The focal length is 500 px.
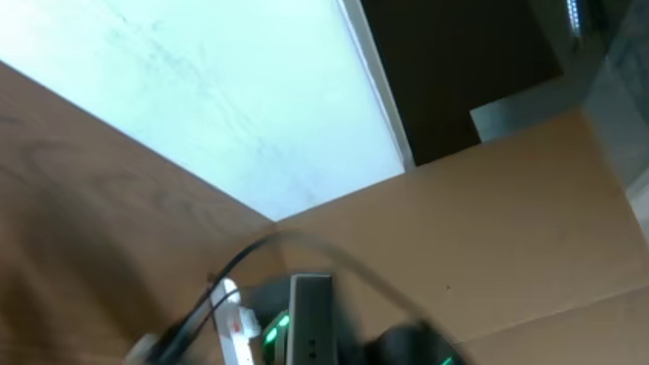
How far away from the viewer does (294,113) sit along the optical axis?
0.829 metres

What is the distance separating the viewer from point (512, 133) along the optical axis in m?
1.165

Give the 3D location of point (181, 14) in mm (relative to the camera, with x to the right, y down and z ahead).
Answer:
(-158, -184, 565)

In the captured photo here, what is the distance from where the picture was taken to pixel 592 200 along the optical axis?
106.8cm

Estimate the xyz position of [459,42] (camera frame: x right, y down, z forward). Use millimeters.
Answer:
(255, -262, 967)

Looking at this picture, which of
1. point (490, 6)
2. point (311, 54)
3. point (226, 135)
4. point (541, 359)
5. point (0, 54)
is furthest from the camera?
point (541, 359)

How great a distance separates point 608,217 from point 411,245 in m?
0.414

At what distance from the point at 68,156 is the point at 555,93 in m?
1.036

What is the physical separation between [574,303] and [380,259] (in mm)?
417

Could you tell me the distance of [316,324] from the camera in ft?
0.294

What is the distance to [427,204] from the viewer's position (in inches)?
46.20

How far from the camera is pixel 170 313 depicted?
0.691 metres

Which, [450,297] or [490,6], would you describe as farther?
[450,297]

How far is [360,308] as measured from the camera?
1150mm

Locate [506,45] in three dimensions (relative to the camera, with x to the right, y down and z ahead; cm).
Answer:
(37.0, -27.7, 104.4)

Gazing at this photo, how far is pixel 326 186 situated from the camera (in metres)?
1.165

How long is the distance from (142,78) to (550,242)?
87.0cm

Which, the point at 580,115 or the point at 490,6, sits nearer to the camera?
the point at 490,6

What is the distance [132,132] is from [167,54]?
180 millimetres

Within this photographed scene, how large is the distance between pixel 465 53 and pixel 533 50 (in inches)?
7.63

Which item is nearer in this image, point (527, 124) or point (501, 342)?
point (501, 342)

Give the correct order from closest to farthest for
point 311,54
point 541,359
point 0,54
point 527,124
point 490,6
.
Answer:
point 0,54 < point 311,54 < point 490,6 < point 541,359 < point 527,124

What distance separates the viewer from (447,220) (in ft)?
3.768
